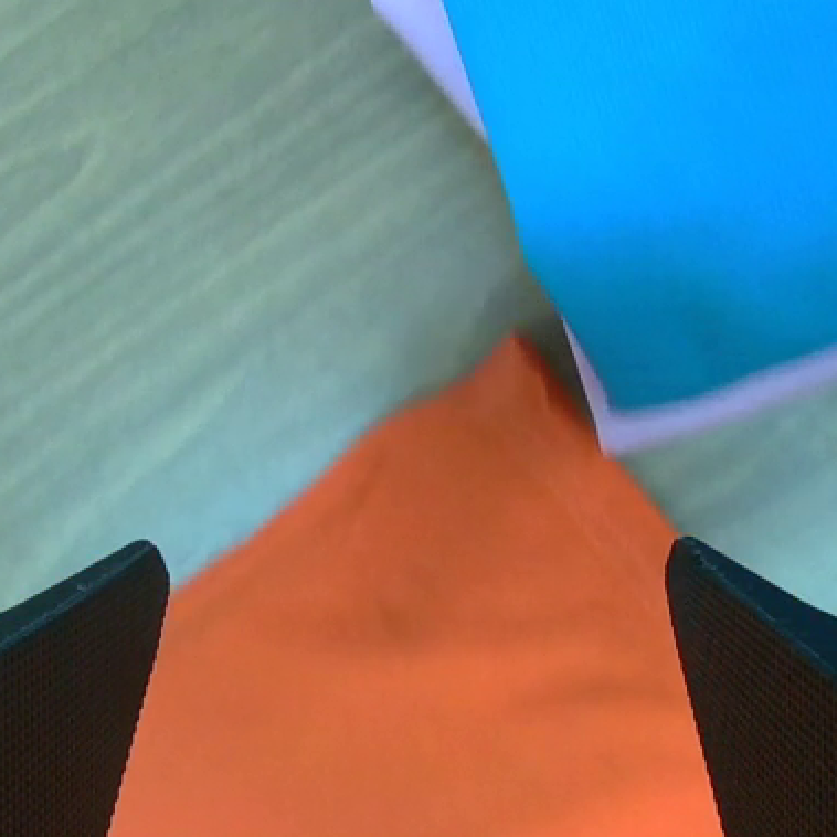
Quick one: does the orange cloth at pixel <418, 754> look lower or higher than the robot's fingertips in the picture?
lower
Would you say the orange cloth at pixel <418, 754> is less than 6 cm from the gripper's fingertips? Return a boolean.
false
